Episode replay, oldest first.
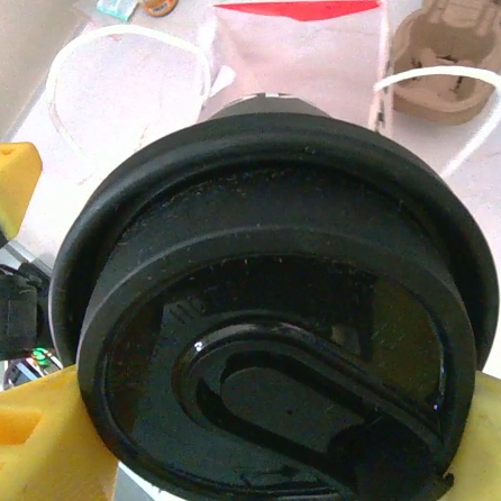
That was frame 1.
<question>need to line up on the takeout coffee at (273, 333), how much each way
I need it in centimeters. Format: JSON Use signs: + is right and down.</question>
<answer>{"right_cm": -0.1, "down_cm": -2.7}</answer>
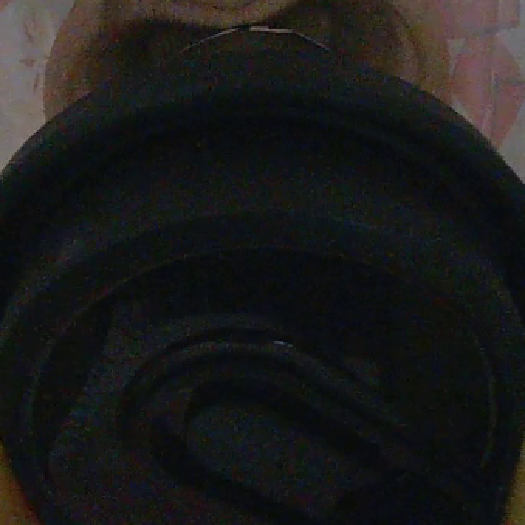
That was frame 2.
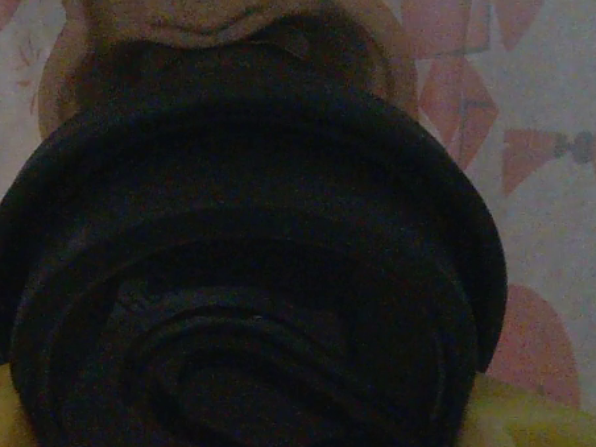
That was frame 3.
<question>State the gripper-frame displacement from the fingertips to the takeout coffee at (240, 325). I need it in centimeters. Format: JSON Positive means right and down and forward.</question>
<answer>{"right_cm": -0.1, "down_cm": -2.8, "forward_cm": -1.6}</answer>
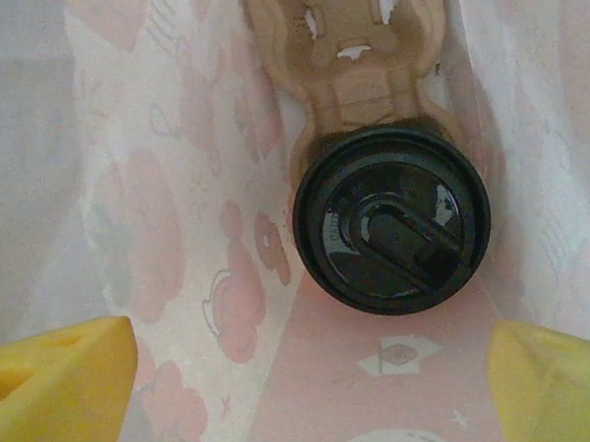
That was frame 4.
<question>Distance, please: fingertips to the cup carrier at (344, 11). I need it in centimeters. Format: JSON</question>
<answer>{"estimate_cm": 25.0}</answer>
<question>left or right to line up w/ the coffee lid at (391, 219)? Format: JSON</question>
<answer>{"estimate": "right"}</answer>
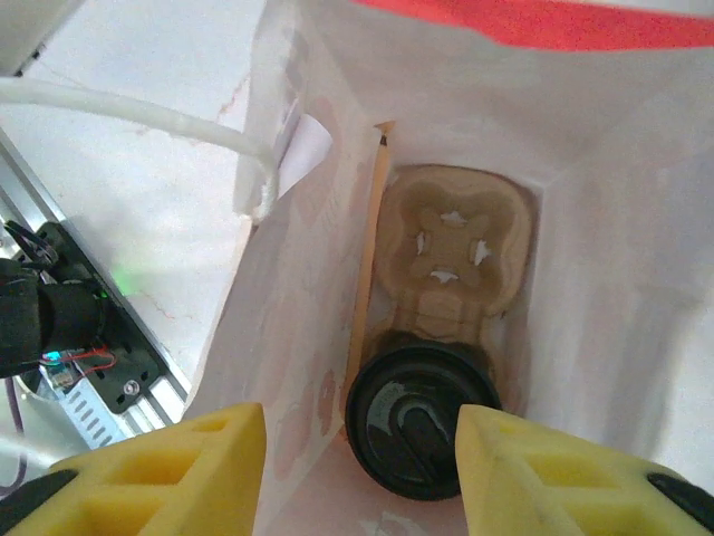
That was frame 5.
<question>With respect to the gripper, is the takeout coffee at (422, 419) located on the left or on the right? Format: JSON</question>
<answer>{"estimate": "right"}</answer>
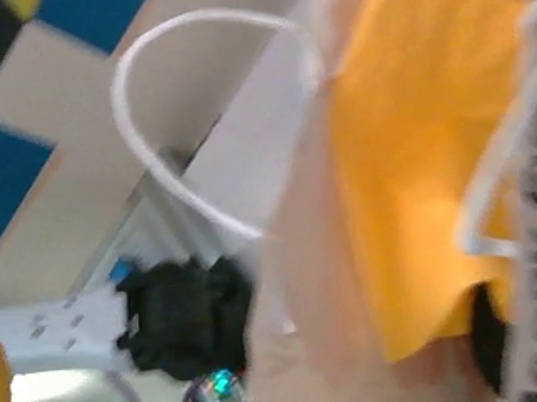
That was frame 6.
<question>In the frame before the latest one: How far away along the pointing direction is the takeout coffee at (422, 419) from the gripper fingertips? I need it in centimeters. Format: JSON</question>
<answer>{"estimate_cm": 10.5}</answer>
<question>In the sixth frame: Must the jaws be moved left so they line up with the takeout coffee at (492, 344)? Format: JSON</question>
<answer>{"estimate": false}</answer>
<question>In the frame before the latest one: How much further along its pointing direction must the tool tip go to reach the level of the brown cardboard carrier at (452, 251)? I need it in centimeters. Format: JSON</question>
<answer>{"estimate_cm": 25.7}</answer>
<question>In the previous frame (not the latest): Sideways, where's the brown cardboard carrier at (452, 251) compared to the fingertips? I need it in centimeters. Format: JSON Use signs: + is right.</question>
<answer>{"right_cm": 7.5}</answer>
